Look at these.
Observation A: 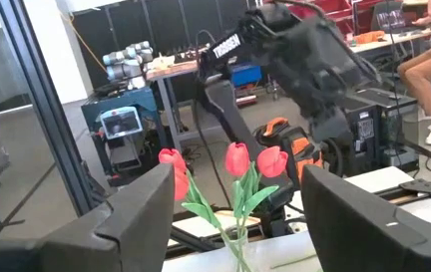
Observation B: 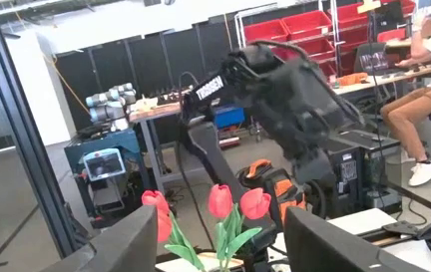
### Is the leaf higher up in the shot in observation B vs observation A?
No

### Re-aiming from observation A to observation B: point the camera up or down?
Up

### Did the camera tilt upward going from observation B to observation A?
No

